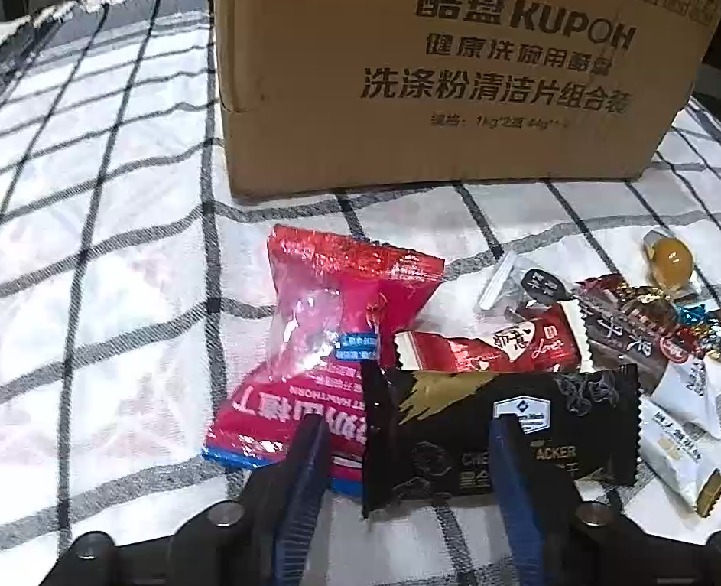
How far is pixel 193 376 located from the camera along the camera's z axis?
14.6 centimetres

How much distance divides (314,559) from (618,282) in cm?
15.3

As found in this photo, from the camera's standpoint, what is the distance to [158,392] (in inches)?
5.57

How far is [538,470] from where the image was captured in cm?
8.8

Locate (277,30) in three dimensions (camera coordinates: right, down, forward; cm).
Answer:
(-3.0, -8.8, 14.0)

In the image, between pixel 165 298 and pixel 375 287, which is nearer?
pixel 375 287

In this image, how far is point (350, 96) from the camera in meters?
0.167

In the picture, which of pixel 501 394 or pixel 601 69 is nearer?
pixel 501 394

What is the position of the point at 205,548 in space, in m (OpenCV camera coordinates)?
(-0.027, 0.042, 0.068)

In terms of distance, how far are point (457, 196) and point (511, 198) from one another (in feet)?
0.092

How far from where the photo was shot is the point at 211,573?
62 millimetres

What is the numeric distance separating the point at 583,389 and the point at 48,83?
15.79 inches

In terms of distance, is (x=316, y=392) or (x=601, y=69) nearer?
(x=316, y=392)

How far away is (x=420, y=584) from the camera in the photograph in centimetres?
11.0

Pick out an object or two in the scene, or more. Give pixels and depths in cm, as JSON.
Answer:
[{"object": "red snack bag", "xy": [323, 338], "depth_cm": 12.7}, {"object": "checked bench", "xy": [33, 323], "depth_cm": 15.3}, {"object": "cardboard box", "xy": [453, 40], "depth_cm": 15.5}, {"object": "black cracker packet", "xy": [440, 428], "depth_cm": 11.7}]

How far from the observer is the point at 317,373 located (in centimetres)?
12.3

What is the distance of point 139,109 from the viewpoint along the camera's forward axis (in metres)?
0.252

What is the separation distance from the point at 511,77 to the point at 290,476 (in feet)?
0.555
